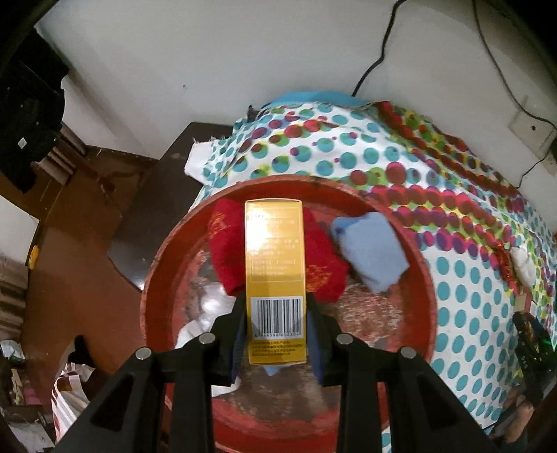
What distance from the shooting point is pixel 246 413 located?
18.6 centimetres

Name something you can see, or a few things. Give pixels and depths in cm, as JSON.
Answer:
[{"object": "light blue cloth", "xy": [368, 254], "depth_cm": 19.1}, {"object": "round red tray", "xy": [422, 278], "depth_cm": 18.1}, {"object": "yellow box", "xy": [274, 275], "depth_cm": 10.7}, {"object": "red cloth", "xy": [323, 264], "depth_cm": 19.2}]

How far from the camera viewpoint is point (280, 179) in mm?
235

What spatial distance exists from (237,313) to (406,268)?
7.65 inches

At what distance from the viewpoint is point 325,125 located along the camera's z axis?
0.274 meters

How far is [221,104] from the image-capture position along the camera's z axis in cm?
47.2

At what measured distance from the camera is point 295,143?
0.903 feet

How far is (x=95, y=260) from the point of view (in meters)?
1.028

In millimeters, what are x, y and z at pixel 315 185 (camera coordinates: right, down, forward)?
(45, -62, 231)

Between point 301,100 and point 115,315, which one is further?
point 115,315

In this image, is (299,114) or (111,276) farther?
(111,276)

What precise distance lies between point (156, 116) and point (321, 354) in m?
0.891

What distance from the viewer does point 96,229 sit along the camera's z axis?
1100 millimetres

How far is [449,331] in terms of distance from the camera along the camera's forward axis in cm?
18.5

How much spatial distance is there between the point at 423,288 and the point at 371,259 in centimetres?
7.1

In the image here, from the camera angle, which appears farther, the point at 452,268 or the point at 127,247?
the point at 127,247

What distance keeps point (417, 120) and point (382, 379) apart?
1.292 feet

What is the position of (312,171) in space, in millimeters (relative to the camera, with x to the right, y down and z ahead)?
(51, -95, 279)
